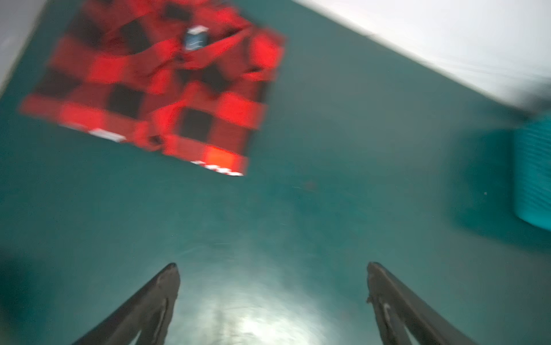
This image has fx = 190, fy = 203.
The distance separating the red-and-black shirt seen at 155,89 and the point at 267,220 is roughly 21.2 cm.
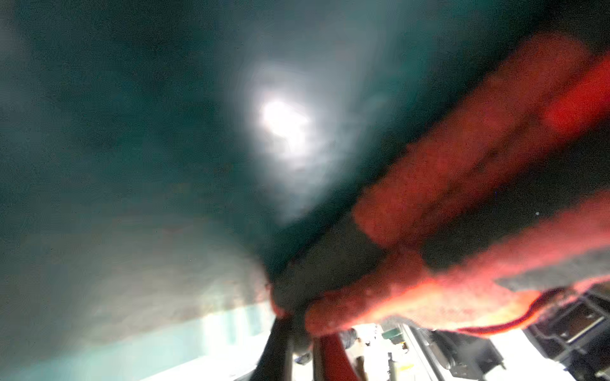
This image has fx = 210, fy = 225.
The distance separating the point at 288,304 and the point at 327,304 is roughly 1.5 cm.
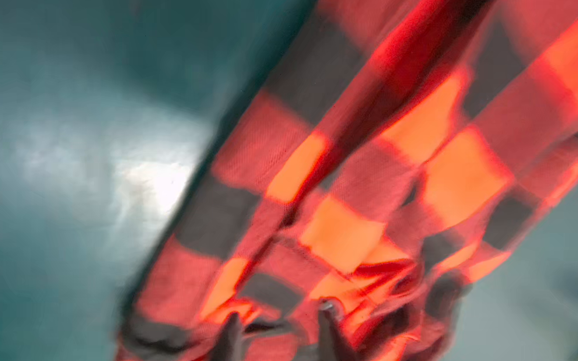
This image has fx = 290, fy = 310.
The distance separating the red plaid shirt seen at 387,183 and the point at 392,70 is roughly 5.0 cm.
